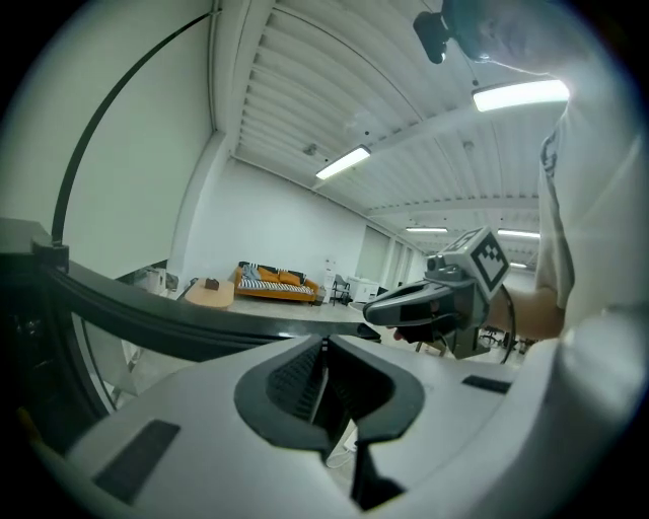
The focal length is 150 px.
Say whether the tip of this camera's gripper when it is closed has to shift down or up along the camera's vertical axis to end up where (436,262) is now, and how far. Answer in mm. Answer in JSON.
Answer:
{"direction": "up", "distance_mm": 50}

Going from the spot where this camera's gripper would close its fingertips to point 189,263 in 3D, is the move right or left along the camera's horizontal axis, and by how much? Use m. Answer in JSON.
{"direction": "left", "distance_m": 2.163}

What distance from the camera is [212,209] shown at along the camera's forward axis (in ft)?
8.76

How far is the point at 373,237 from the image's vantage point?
17.194ft

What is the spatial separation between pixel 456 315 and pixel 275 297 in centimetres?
322.6

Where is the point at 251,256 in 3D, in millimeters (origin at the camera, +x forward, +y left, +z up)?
(3265, 1609, 58)

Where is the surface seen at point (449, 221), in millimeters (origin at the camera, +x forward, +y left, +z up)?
(3443, -3465, 1047)

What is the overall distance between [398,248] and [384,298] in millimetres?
6335

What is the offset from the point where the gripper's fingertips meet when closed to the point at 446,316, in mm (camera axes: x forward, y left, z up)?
(44, -146, -18)

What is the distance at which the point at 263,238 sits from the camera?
10.978ft

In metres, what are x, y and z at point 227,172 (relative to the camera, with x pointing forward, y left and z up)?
(2.707, 2.048, 1.861)

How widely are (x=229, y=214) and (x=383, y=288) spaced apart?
17.590ft

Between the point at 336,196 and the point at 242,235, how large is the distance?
103.16 inches

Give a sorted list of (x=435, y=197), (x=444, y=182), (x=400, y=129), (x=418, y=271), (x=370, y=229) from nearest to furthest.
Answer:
(x=400, y=129) → (x=444, y=182) → (x=435, y=197) → (x=370, y=229) → (x=418, y=271)

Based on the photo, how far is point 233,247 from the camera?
3023mm

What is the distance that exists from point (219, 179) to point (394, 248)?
603.3 centimetres

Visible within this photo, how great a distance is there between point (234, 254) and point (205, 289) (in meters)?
1.69

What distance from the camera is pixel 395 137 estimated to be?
1557 mm

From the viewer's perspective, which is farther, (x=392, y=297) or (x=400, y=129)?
(x=400, y=129)

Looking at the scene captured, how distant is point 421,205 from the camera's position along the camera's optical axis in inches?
125.60

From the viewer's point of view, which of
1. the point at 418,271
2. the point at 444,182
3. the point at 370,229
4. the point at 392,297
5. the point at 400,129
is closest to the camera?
the point at 392,297

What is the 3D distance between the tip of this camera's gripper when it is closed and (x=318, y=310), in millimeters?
3397

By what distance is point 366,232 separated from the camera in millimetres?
5032

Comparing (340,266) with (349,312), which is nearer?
(349,312)

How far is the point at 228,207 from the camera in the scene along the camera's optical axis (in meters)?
2.85

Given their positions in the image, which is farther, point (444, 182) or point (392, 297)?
point (444, 182)

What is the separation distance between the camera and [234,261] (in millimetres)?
3072
